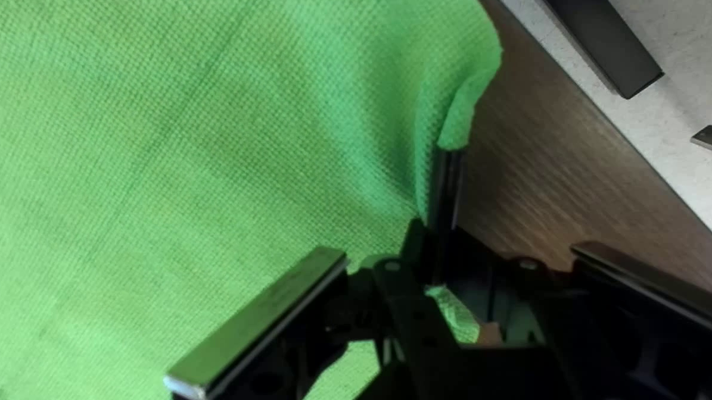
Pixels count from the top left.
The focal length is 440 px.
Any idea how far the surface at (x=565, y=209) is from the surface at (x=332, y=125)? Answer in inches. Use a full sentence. The segment joining the surface at (x=565, y=209) and the surface at (x=332, y=125) has a length of 3.6 inches.
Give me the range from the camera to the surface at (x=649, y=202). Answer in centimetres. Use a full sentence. The surface at (x=649, y=202) appears at a camera distance of 15.8 centimetres.
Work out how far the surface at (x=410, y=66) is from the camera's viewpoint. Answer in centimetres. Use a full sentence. The distance from the camera to the surface at (x=410, y=66) is 14.0 centimetres.
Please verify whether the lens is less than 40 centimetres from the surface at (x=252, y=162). yep
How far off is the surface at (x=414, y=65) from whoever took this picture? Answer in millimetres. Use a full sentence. From where the picture was taken, the surface at (x=414, y=65) is about 139 millimetres away.
